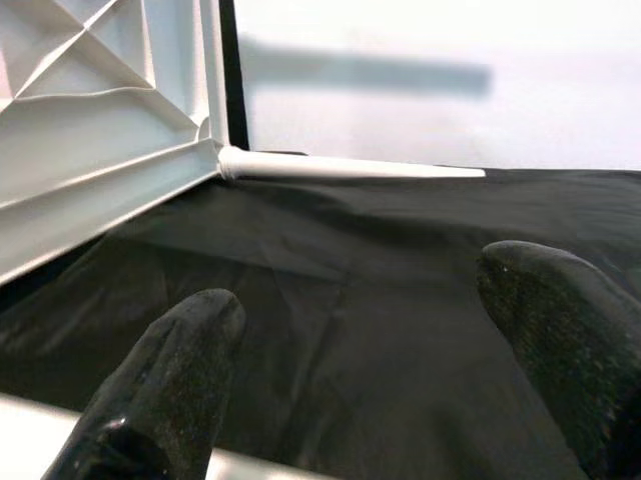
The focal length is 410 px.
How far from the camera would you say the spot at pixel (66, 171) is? 32 cm
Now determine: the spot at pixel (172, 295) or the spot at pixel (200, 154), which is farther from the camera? the spot at pixel (200, 154)
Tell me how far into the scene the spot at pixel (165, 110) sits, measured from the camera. 43 cm
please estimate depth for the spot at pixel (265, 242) 39 cm
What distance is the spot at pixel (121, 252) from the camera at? 35 cm
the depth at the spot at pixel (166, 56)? 43 cm
